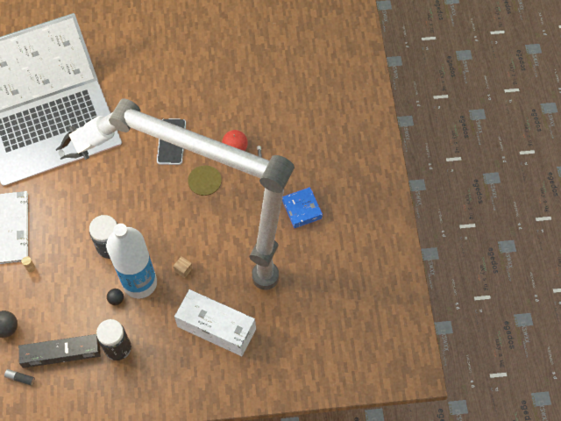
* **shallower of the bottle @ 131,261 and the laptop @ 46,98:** The bottle.
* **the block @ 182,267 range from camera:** 2.43 metres.
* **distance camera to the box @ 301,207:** 2.50 metres.
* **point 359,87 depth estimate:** 2.70 metres.
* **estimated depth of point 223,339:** 2.31 metres.
